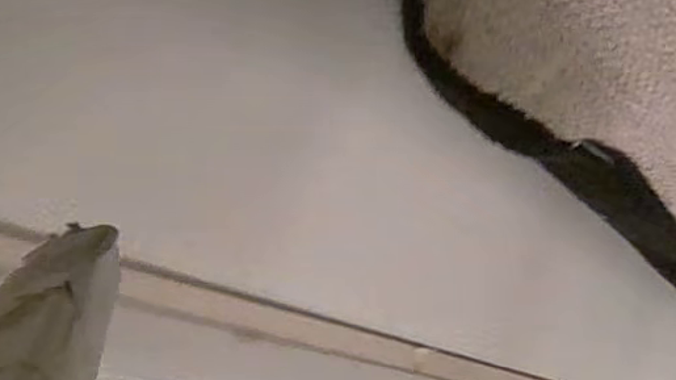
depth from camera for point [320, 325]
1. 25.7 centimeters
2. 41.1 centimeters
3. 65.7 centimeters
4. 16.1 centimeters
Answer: 1
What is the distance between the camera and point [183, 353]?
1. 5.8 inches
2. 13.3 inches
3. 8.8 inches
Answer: 3
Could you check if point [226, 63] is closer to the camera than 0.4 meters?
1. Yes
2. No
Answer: 1
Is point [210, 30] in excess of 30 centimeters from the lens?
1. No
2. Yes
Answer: 1
